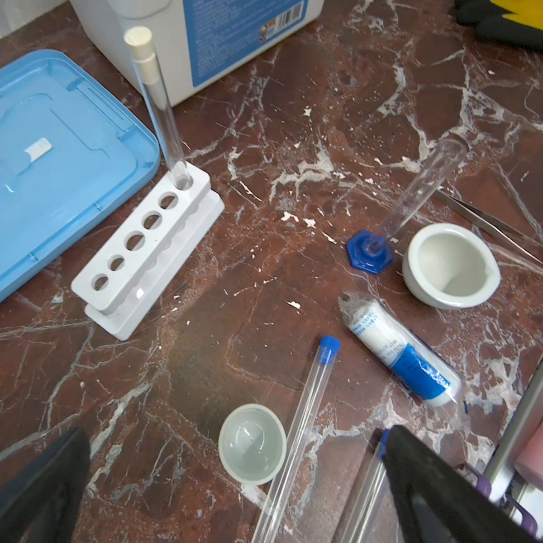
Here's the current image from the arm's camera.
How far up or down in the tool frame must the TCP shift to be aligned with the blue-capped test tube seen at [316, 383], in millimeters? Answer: 103 down
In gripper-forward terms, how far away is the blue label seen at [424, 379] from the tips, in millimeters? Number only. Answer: 105
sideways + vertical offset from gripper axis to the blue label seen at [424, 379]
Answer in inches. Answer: 5.5 to the right, 3.2 down
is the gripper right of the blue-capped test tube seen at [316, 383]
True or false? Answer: False
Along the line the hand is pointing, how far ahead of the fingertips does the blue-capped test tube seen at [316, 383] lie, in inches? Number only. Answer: 4.9
